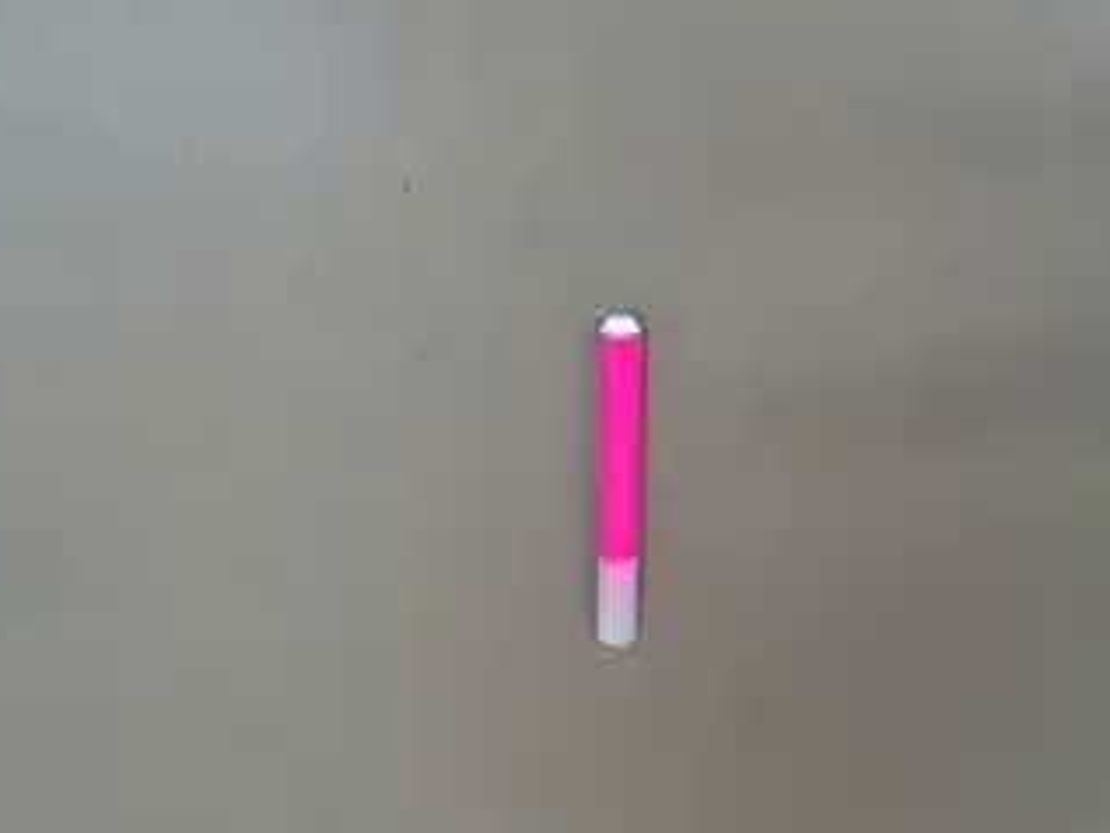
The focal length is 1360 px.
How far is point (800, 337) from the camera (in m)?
0.532
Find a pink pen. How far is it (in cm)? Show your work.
Position in the image: (621, 481)
Edges: (617, 646), (624, 317)
Size in the image = sqrt((624 - 617)^2 + (646 - 317)^2) = 329 px
True size ≈ 13.5 cm
Depth = focal length * true size / size in the image = 1360 * 13.5 / 329 = 55.8 cm
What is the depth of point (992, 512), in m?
0.554
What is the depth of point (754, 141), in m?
0.513
